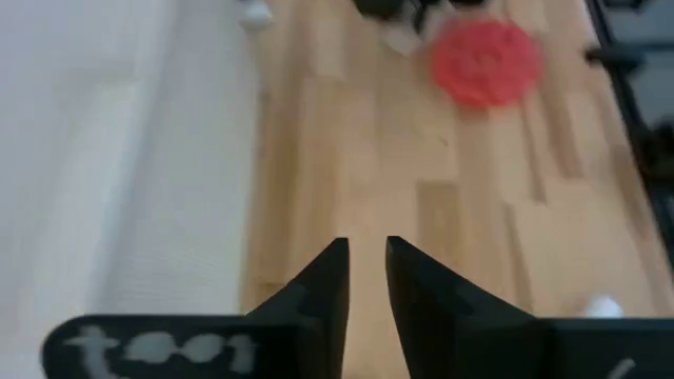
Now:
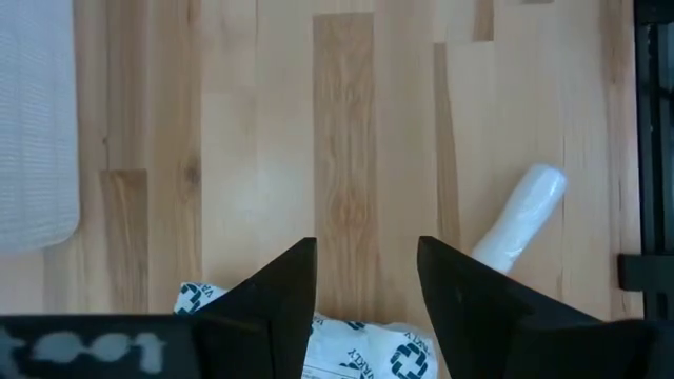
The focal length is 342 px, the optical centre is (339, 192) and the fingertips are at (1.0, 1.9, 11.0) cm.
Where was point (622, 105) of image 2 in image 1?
[652, 253]
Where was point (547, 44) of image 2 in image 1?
[587, 208]
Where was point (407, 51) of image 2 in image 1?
[485, 210]
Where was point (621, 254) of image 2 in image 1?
out of view
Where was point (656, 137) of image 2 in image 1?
out of view
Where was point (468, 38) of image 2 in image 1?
[529, 202]
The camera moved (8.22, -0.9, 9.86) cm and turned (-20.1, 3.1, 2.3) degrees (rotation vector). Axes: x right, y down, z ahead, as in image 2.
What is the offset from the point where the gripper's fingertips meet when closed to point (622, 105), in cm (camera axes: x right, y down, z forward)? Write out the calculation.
In image 1: (652, 253)
Lens distortion: small, but the shift is too small to rely on once the turn is undone
Estimated depth ≈ 24.2 cm
Right of the camera ≈ 20.4 cm
Down from the camera ≈ -6.3 cm
From the fingertips = (right, down, depth) - fingertips = (20.4, -6.3, 24.2) - (1.0, 1.9, 11.0) = (19.4, -8.2, 13.2) cm
Would the fingertips close on that exact spot? no
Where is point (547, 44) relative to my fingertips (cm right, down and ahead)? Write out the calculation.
In image 1: (587, 208)
Lens distortion: small, but the shift is too small to rely on once the turn is undone
Estimated depth ≈ 24.7 cm
Right of the camera ≈ 15.2 cm
Down from the camera ≈ -10.9 cm
From the fingertips = (right, down, depth) - fingertips = (15.2, -10.9, 24.7) - (1.0, 1.9, 11.0) = (14.2, -12.8, 13.7) cm
Would the fingertips close on that exact spot? no
